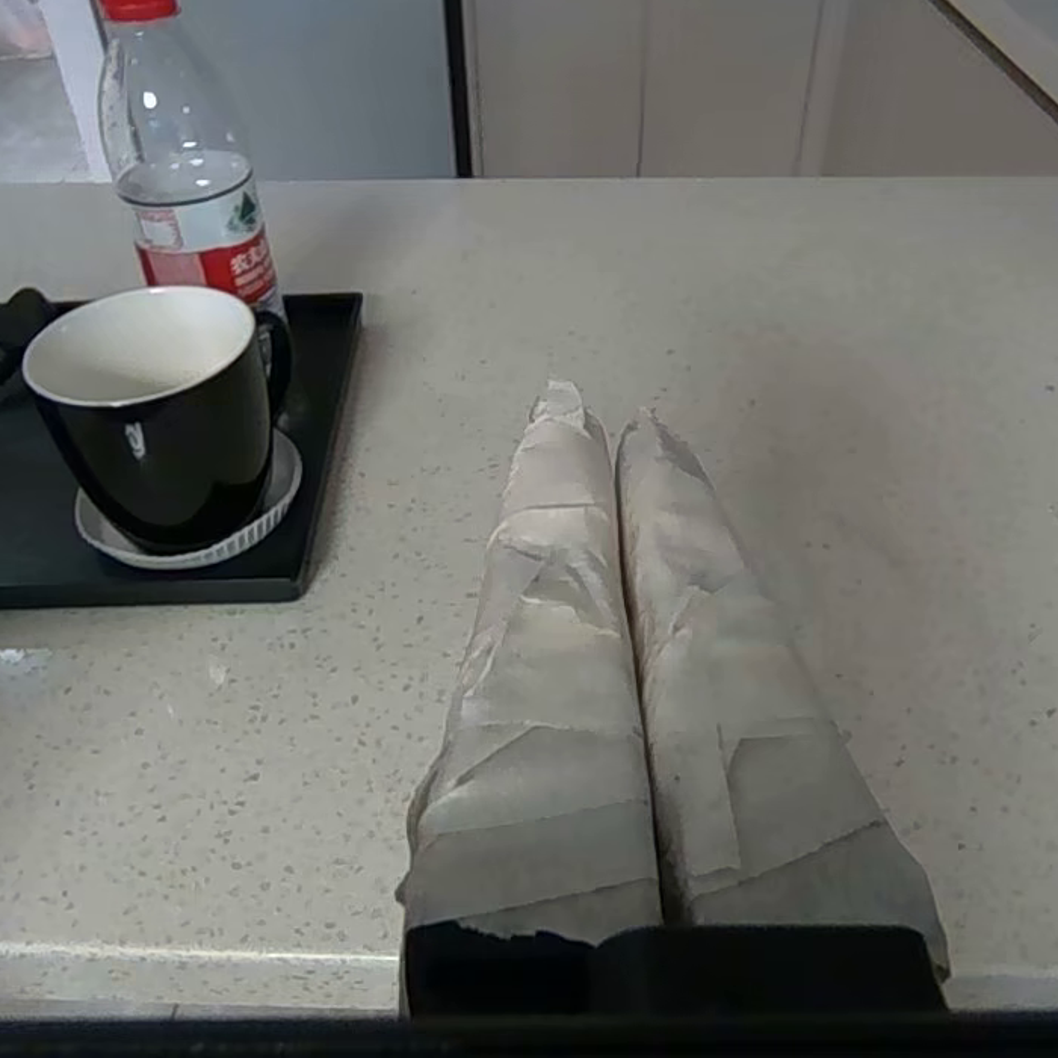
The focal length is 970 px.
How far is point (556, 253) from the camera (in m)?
0.620
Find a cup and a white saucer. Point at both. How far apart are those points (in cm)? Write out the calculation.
Cup: at (170, 440), depth ≈ 38.3 cm
White saucer: at (284, 473), depth ≈ 45.6 cm
Gap across the image ≈ 2.9 cm
Depth gap = 45.6 − 38.3 = 7.3 cm
Total distance = √(gap across the image² + depth gap²) = √(2.9² + 7.3²) = 7.9 cm
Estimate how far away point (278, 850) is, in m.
0.333
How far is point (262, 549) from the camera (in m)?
0.428
